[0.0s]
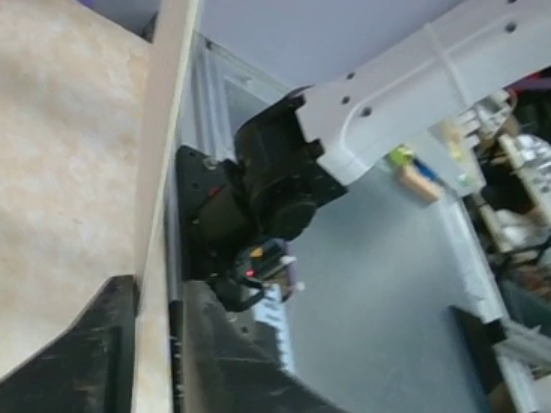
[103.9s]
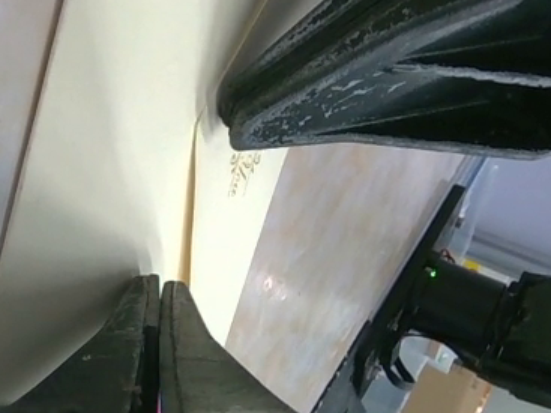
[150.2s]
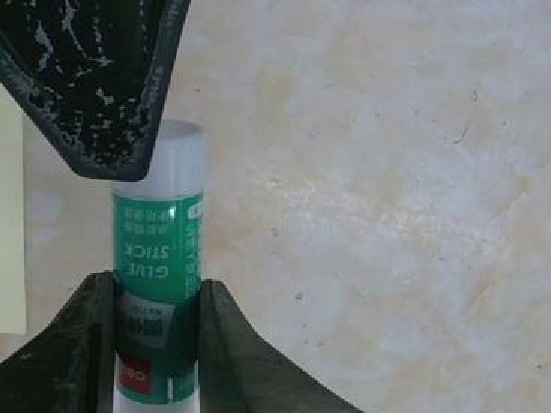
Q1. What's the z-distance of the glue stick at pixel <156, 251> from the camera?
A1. 0.127 meters

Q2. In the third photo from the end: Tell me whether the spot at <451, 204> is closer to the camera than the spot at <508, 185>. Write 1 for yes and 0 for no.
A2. 1

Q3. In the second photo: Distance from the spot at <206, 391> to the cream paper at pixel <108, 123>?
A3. 0.055 meters

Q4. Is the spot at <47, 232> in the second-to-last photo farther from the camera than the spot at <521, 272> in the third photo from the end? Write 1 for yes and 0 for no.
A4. 0

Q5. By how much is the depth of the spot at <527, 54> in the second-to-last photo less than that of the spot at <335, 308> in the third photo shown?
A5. 0.126 meters

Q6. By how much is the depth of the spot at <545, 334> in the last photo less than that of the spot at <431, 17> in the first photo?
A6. 0.570 meters

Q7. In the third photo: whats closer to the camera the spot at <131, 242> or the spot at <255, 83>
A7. The spot at <131, 242>

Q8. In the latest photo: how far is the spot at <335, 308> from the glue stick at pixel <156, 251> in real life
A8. 0.159 meters

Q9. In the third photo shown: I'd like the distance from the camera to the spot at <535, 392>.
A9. 0.289 meters

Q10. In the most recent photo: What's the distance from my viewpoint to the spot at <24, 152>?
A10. 0.251 meters

